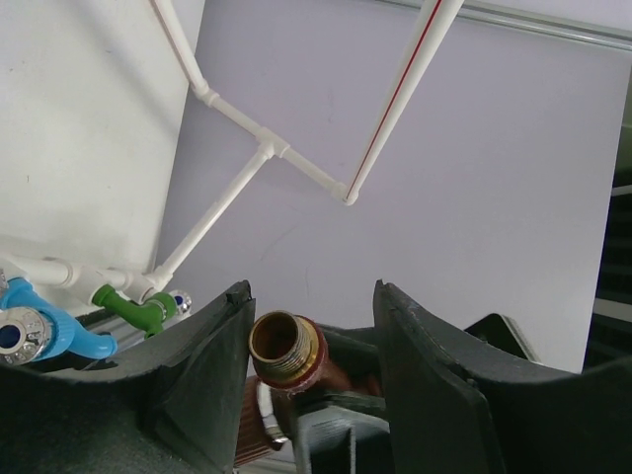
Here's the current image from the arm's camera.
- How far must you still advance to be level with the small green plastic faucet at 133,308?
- 0.147 meters.
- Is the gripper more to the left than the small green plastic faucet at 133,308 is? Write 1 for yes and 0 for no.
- 0
